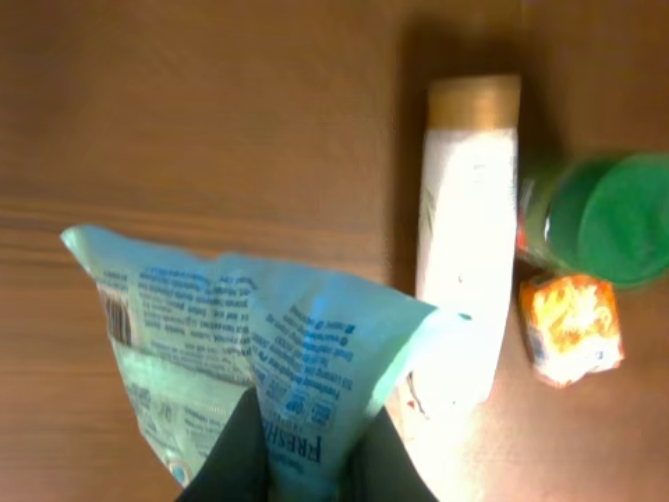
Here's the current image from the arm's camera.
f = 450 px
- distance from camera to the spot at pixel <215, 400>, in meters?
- 0.10 meters
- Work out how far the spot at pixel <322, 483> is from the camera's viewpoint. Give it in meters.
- 0.06 meters
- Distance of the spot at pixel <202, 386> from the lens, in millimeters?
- 102 millimeters
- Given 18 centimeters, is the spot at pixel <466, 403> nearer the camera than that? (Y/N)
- N
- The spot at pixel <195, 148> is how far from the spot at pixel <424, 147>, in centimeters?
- 13 centimeters
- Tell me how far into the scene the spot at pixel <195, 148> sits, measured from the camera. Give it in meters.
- 0.25 meters
